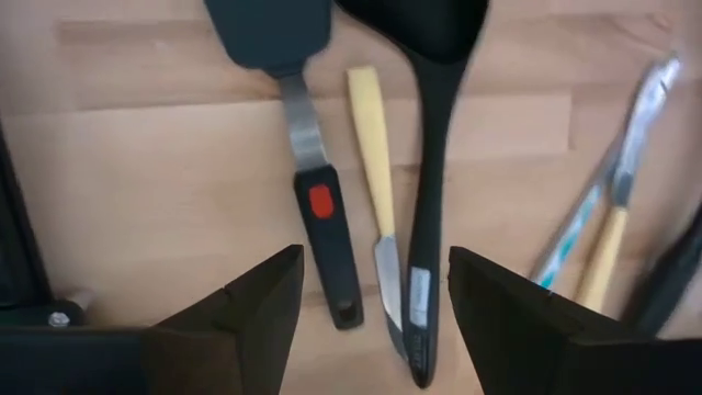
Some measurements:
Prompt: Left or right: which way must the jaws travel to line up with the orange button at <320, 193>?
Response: left

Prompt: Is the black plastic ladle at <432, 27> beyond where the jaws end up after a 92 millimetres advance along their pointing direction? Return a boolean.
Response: True

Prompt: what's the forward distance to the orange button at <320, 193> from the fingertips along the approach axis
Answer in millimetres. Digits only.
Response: 98

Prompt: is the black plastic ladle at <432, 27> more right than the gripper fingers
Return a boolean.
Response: True

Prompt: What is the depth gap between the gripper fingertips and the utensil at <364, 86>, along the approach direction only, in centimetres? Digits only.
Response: 12.9

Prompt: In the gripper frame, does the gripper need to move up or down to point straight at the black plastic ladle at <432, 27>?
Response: up

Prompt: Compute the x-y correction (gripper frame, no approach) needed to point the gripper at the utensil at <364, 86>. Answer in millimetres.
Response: left by 1, up by 45

